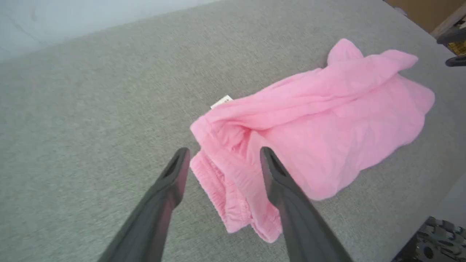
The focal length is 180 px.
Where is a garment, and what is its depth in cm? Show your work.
Location: (335, 115)
Endpoints: (284, 79), (346, 186)
Span in the image = √((346 − 284)² + (186 − 79)²) = 124 px
Actual span ≈ 13.9 cm
Depth = focal length × actual span / span in the image = 180 × 13.9 / 124 = 20.2 cm
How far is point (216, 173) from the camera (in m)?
0.164
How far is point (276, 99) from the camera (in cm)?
19.0
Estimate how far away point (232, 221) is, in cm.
14.8
